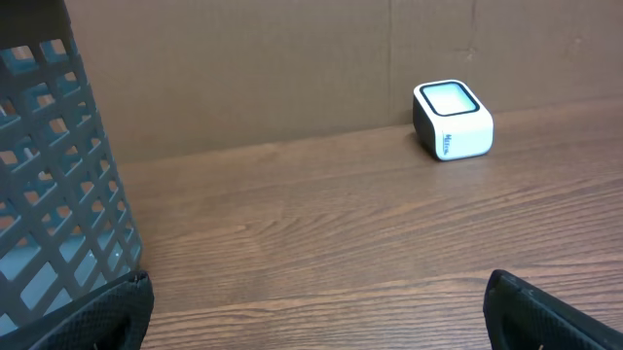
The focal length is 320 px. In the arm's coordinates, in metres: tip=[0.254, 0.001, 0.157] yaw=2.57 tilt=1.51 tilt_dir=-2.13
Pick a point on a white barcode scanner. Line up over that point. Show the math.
White barcode scanner: pixel (453, 120)
Spot straight below the gripper: below the picture
Error right in the picture ≈ 0.194 m
Error up in the picture ≈ 0.382 m
Picture right, in the arm's axes = (cos(yaw), sin(yaw)) = (cos(2.57), sin(2.57)) = (-0.841, 0.541)
Picture up, in the arm's axes = (-sin(yaw), cos(yaw)) = (-0.541, -0.841)
Move = error right × picture right + error up × picture up = 0.194 × (-0.841, 0.541) + 0.382 × (-0.541, -0.841) = (-0.370, -0.216) m
Target = tip + move = (0.254, 0.001) + (-0.370, -0.216) = (-0.116, -0.215) m
Length of the move = √((-0.370)² + (-0.216)²) = 0.428 m
Already lined up (within 0.02 m)? 0.428 ≥ 0.02, so no
